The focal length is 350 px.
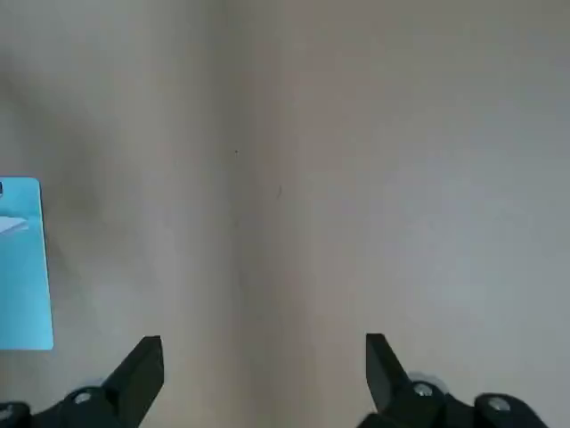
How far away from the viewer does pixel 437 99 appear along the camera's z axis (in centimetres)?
53.8

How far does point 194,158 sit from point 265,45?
0.209m

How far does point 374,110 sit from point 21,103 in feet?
1.875

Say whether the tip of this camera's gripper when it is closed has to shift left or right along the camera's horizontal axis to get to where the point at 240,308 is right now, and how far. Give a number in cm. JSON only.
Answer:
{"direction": "left", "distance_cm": 6.9}

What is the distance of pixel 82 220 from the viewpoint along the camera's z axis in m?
0.580

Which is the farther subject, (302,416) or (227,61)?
(302,416)

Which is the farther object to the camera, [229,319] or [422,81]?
[229,319]

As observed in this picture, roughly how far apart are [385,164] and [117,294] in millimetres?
504

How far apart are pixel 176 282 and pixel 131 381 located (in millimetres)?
499

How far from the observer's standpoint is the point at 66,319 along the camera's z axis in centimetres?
60.3

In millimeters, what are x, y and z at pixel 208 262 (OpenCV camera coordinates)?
(-130, 79, 582)

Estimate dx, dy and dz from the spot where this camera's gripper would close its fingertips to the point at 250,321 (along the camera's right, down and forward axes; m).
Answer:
(-0.052, 0.127, 0.437)

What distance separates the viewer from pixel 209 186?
567mm

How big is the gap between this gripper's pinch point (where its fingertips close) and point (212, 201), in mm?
436

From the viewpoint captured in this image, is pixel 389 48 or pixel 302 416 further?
pixel 302 416

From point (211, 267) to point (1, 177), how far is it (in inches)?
14.91

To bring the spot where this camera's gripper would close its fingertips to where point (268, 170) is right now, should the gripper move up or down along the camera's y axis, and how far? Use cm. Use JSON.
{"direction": "up", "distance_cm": 12.7}

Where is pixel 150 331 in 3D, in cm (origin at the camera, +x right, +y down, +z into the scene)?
(-23.8, 20.2, 60.0)

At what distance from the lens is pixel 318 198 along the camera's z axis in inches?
22.21

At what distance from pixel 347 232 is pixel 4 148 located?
1.922ft

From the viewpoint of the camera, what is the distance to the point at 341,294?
58.3cm

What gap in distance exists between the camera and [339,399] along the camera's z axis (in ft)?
1.983

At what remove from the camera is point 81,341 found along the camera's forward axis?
1.990ft

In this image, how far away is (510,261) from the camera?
0.567 m

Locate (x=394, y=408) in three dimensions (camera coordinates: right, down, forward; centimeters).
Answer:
(2.9, 5.1, 9.0)
